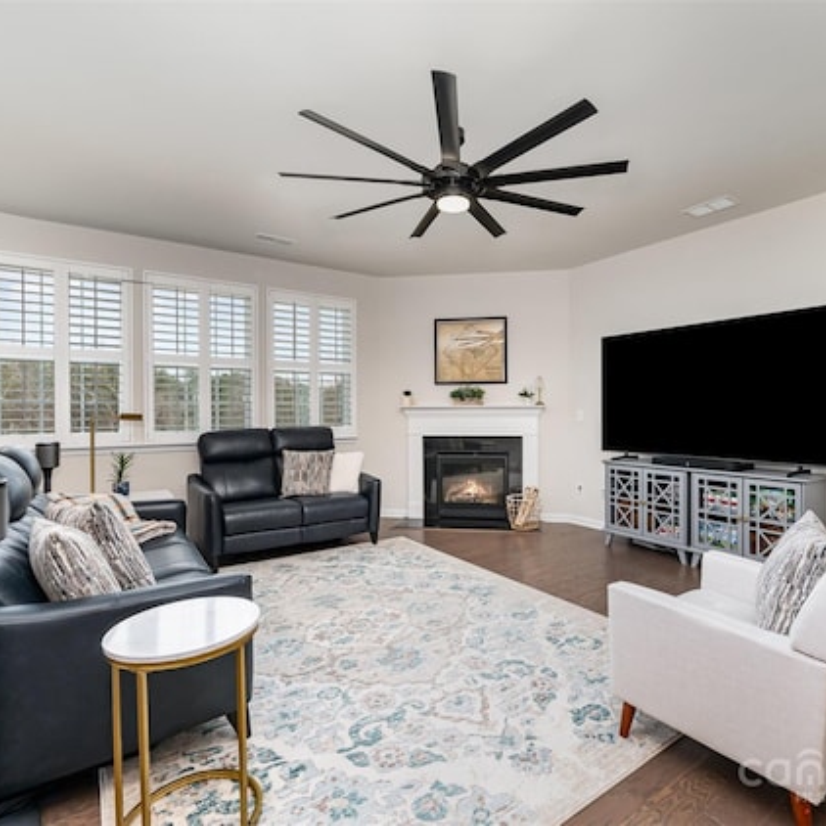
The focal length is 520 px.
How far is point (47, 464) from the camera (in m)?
3.670
